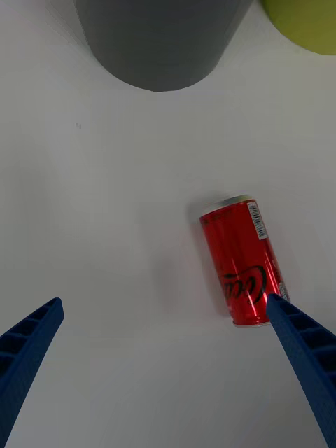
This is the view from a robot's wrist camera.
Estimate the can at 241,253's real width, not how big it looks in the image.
About 5cm.
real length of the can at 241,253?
About 10cm.
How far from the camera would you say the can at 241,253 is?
About 22cm.
